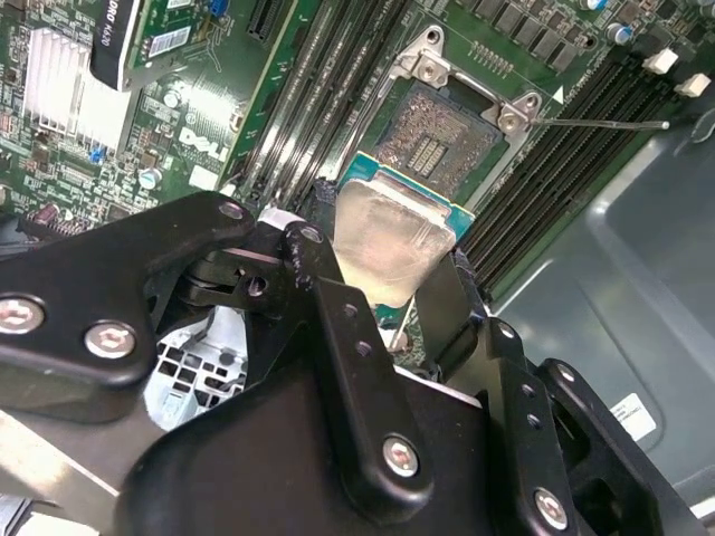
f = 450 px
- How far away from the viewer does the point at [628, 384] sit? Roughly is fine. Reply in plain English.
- 18 centimetres or so.
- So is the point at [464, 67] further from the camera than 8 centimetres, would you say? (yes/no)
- Yes.
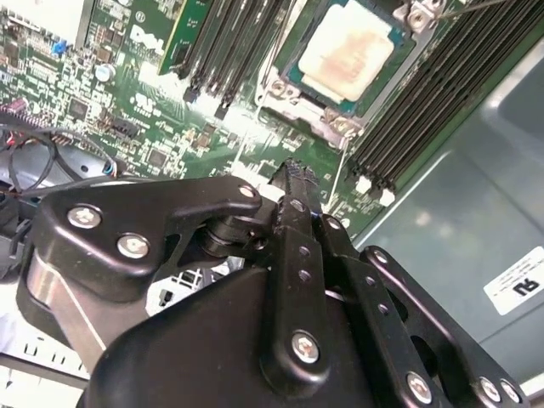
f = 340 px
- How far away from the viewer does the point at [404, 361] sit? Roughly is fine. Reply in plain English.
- 7 centimetres or so.
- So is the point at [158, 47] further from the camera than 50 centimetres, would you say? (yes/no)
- No.
